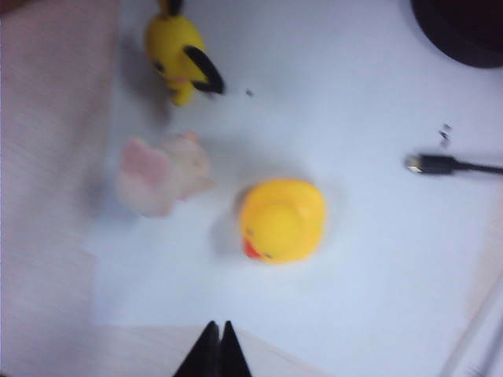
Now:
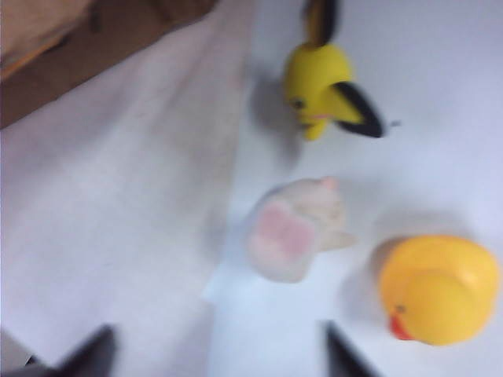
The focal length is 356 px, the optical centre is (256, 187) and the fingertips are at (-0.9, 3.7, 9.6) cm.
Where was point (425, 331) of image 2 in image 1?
[266, 245]
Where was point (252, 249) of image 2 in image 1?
[120, 187]
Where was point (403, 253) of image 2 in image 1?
[254, 193]
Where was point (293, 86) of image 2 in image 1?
[152, 52]
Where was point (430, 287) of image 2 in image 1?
[271, 214]
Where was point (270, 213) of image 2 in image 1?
[130, 150]
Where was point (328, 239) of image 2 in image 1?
[192, 181]
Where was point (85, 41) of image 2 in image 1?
out of view
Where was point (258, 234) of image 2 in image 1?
[123, 171]
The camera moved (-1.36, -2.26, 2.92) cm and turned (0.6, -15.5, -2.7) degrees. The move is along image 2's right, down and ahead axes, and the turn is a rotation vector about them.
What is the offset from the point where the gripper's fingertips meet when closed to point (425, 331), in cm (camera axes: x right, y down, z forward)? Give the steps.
Match in image 1: (266, 245)
Lens distortion: small
Without the rotation = (266, 245) rotated by (-0.6, 15.5, 2.7) degrees = (363, 254)
Parallax in y = 254 − 331 = -77 px
Pixels from centre = 254 − 187 = 67 px
Depth = (focal length × move down − pixels from centre × move ahead) ÷ parallax = (356 × (-2.26) − 67 × 2.92) ÷ (-77) = (-804.56 − 195.64) ÷ (-77) = -1000.2 ÷ (-77) = 13.0 cm
Right of the camera = (x − centre x) × depth ÷ focal length = (425 − 256) × 13.0 ÷ 356 = 6.2 cm
Down from the camera = (y − centre y) × depth ÷ focal length = (331 − 187) × 13.0 ÷ 356 = 5.3 cm
Offset = (right, down, depth) − fingertips = (6.2, 5.3, 13.0) − (-0.9, 3.7, 9.6) = (7.1, 1.6, 3.4) cm
Between the fingers? no
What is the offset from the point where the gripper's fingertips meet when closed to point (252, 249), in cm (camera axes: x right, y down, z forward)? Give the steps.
Match in image 1: (120, 187)
Lens distortion: small
Without the rotation = (120, 187) rotated by (-0.6, 15.5, 2.7) degrees = (222, 187)
Parallax in y = 187 − 249 = -62 px
Pixels from centre = 187 − 187 = 0 px
Depth = (focal length × move down − pixels from centre × move ahead) ÷ parallax = (356 × (-2.26) − 0 × 2.92) ÷ (-62) = (-804.56 − 0) ÷ (-62) = -804.56 ÷ (-62) = 13.0 cm
Right of the camera = (x − centre x) × depth ÷ focal length = (252 − 256) × 13.0 ÷ 356 = -0.1 cm
Down from the camera = (y − centre y) × depth ÷ focal length = (249 − 187) × 13.0 ÷ 356 = 2.3 cm
Offset = (right, down, depth) − fingertips = (-0.1, 2.3, 13.0) − (-0.9, 3.7, 9.6) = (0.8, -1.4, 3.4) cm
Between the fingers? no
